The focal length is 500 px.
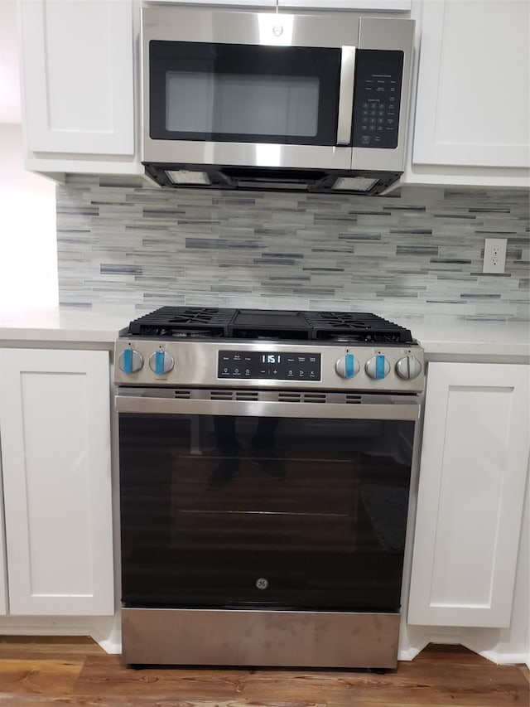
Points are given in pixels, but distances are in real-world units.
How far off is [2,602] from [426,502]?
3.93 feet

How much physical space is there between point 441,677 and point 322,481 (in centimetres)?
67

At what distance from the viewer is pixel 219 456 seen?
1.28 metres

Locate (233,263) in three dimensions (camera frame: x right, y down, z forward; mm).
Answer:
(-107, -308, 1730)

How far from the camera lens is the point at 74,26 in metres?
1.32

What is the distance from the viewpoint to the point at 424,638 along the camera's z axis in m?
1.49

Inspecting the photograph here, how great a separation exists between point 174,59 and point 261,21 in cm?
24

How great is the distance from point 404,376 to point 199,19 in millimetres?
1041

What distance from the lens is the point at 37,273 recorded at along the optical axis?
183 inches

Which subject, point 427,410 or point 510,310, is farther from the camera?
point 510,310

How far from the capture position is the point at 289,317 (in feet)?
5.08

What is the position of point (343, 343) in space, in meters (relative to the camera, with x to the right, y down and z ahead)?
(0.19, -0.02, 1.24)

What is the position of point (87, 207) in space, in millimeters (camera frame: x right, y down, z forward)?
(-601, -493, 1699)

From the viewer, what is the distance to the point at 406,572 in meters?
1.42

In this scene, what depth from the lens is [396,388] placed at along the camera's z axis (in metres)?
1.25

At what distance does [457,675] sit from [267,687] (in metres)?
0.54

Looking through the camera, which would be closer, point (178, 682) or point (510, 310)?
point (178, 682)

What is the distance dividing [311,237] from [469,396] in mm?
751

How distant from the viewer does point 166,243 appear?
67.6 inches

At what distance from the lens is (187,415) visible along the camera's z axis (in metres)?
1.25

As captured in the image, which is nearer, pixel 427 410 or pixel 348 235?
pixel 427 410
